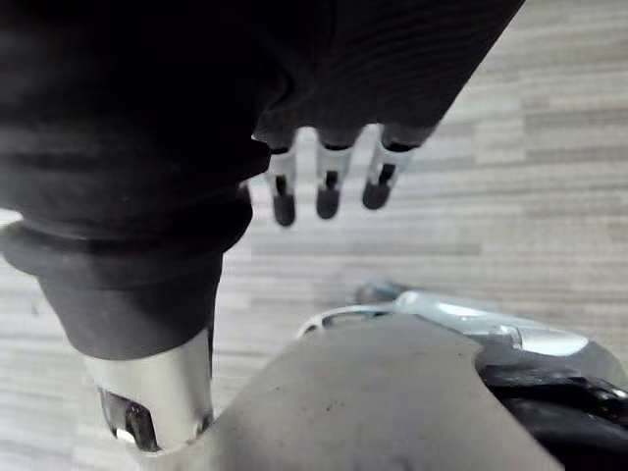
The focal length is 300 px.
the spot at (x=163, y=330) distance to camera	62 mm
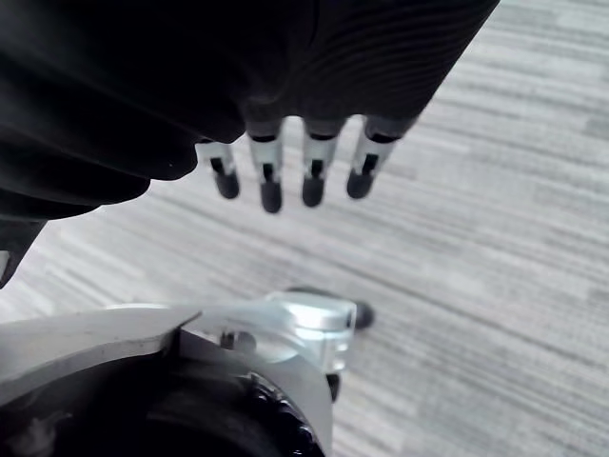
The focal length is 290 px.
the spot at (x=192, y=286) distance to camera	660 mm
